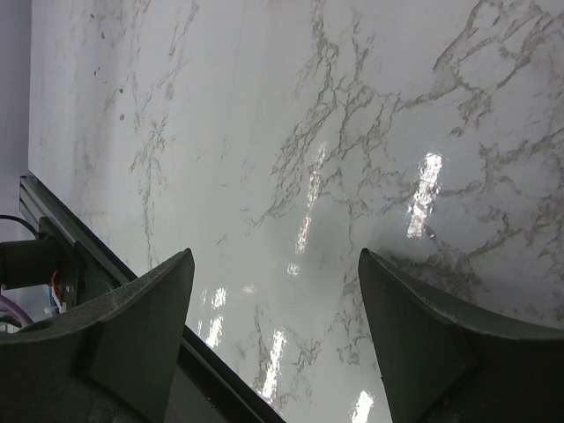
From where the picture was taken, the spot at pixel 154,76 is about 284 millimetres away.
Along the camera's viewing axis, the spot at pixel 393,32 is 141 millimetres out.
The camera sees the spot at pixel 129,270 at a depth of 337 millimetres.
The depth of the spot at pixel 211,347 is 240 millimetres.
